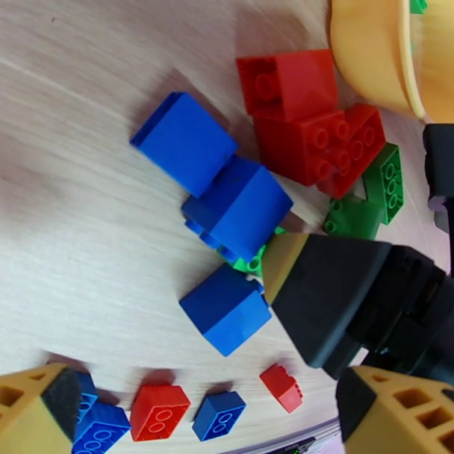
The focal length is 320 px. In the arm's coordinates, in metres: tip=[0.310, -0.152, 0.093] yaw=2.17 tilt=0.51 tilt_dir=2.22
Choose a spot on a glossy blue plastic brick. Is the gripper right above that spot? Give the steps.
Glossy blue plastic brick: at (226, 306)
Where the gripper would land: (126, 264)
Offset right in the picture ~ 0.042 m
Offset up in the picture ~ -0.023 m
Picture right, in the arm's axes = (cos(yaw), sin(yaw)) = (cos(2.17), sin(2.17)) = (-0.564, 0.826)
Picture up, in the arm's axes = (-sin(yaw), cos(yaw)) = (-0.826, -0.564)
Move = offset right * picture right + offset up * picture up = 0.042 * (-0.564, 0.826) + (-0.023) * (-0.826, -0.564) = (-0.005, 0.048) m
New position = tip + move = (0.310, -0.152) + (-0.005, 0.048) = (0.305, -0.104) m
Length of the move = sqrt((-0.005)**2 + 0.048**2) = 0.048 m
Lined up (within 0.02 m)? 0.048 >= 0.02, so no
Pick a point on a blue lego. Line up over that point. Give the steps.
Blue lego: at (181, 137)
Where the gripper would land: (126, 264)
Offset right in the picture ~ 0.024 m
Offset up in the picture ~ 0.064 m
Picture right, in the arm's axes = (cos(yaw), sin(yaw)) = (cos(2.17), sin(2.17)) = (-0.564, 0.826)
Picture up, in the arm's axes = (-sin(yaw), cos(yaw)) = (-0.826, -0.564)
Move = offset right * picture right + offset up * picture up = 0.024 * (-0.564, 0.826) + 0.064 * (-0.826, -0.564) = (-0.066, -0.016) m
New position = tip + move = (0.310, -0.152) + (-0.066, -0.016) = (0.244, -0.168) m
Length of the move = sqrt((-0.066)**2 + (-0.016)**2) = 0.068 m
Lined up before moving (within 0.02 m)? 0.068 >= 0.02, so no
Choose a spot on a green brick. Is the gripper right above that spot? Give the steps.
Green brick: at (382, 178)
Where the gripper would land: (126, 264)
Offset right in the picture ~ 0.183 m
Offset up in the picture ~ 0.032 m
Picture right, in the arm's axes = (cos(yaw), sin(yaw)) = (cos(2.17), sin(2.17)) = (-0.564, 0.826)
Picture up, in the arm's axes = (-sin(yaw), cos(yaw)) = (-0.826, -0.564)
Move = offset right * picture right + offset up * picture up = 0.183 * (-0.564, 0.826) + 0.032 * (-0.826, -0.564) = (-0.130, 0.133) m
New position = tip + move = (0.310, -0.152) + (-0.130, 0.133) = (0.180, -0.019) m
Length of the move = sqrt((-0.130)**2 + 0.133**2) = 0.186 m
Lined up (within 0.02 m)? 0.186 >= 0.02, so no
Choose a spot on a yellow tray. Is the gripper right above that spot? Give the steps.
Yellow tray: at (430, 87)
Where the gripper would land: (126, 264)
Offset right in the picture ~ 0.266 m
Offset up in the picture ~ 0.117 m
Picture right, in the arm's axes = (cos(yaw), sin(yaw)) = (cos(2.17), sin(2.17)) = (-0.564, 0.826)
Picture up, in the arm's axes = (-sin(yaw), cos(yaw)) = (-0.826, -0.564)
Move = offset right * picture right + offset up * picture up = 0.266 * (-0.564, 0.826) + 0.117 * (-0.826, -0.564) = (-0.247, 0.154) m
New position = tip + move = (0.310, -0.152) + (-0.247, 0.154) = (0.063, 0.002) m
Length of the move = sqrt((-0.247)**2 + 0.154**2) = 0.291 m
Lined up (within 0.02 m)? 0.291 >= 0.02, so no
